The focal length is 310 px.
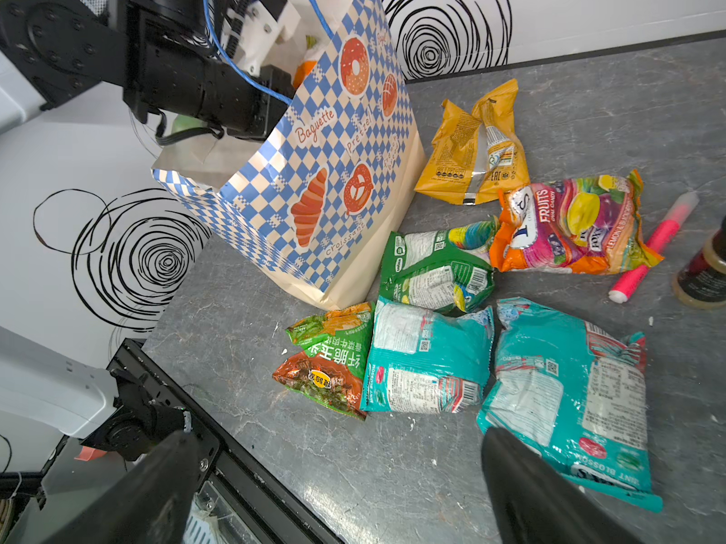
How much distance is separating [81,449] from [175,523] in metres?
0.731

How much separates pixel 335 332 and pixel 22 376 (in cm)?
32.4

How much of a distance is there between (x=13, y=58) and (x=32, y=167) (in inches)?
17.73

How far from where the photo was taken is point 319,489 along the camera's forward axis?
14.32 inches

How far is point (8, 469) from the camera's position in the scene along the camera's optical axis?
52.8 cm

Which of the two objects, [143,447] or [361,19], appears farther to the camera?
[143,447]

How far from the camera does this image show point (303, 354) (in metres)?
0.380

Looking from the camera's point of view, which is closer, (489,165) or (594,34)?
(489,165)

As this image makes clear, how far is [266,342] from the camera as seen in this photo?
0.495 meters

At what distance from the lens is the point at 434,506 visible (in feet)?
1.038

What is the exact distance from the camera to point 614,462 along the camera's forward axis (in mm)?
260

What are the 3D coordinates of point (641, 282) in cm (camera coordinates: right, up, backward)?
(28.5, -1.0, -33.8)

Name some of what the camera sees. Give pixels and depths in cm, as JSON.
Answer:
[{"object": "teal packet", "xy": [573, 376], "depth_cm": 28.6}]

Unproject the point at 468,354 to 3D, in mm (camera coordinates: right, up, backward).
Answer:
(103, -77, -313)

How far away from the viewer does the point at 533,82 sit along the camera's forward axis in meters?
0.513

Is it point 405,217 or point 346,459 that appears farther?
point 405,217

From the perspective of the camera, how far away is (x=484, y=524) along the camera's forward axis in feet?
0.971

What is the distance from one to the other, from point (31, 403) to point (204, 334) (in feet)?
0.897
